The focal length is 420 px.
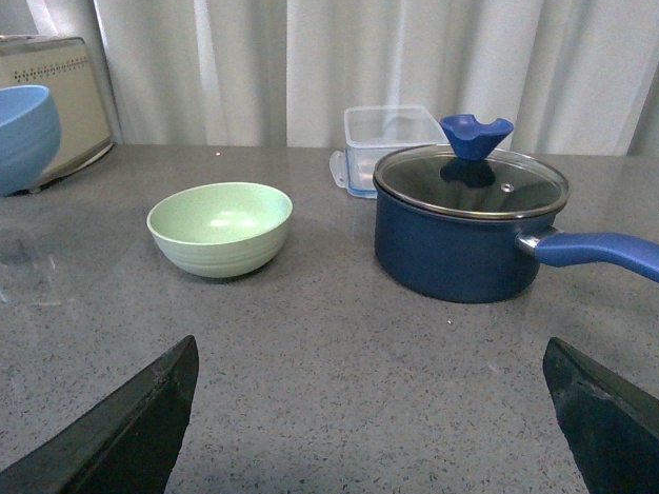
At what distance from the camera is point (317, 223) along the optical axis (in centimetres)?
49.3

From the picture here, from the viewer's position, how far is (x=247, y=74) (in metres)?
0.69

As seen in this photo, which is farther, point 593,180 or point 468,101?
point 468,101

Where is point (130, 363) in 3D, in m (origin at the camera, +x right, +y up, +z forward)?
(-0.144, -0.085, 0.300)

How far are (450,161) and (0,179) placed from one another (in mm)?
388

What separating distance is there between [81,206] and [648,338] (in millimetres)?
623

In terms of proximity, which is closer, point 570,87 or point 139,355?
point 139,355

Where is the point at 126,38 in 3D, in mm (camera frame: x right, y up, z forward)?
(-324, 333, 668)

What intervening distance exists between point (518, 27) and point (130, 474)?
2.400ft

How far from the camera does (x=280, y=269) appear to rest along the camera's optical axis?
407mm

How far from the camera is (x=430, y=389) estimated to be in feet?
0.92

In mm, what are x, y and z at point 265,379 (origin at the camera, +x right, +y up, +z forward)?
(-44, -91, 287)

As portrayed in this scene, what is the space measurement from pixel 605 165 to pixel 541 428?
22.67 inches

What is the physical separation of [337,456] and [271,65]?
639mm

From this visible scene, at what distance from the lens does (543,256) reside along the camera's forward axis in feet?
1.00

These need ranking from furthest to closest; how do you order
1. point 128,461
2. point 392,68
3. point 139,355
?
point 392,68, point 139,355, point 128,461

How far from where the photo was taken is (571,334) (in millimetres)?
328

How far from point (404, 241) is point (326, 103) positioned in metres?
0.43

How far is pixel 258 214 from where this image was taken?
0.45 metres

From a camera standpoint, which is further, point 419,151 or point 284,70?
point 284,70

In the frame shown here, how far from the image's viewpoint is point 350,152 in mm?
550

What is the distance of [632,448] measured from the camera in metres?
0.07

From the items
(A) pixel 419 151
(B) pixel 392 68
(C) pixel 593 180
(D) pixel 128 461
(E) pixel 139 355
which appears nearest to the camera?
(D) pixel 128 461
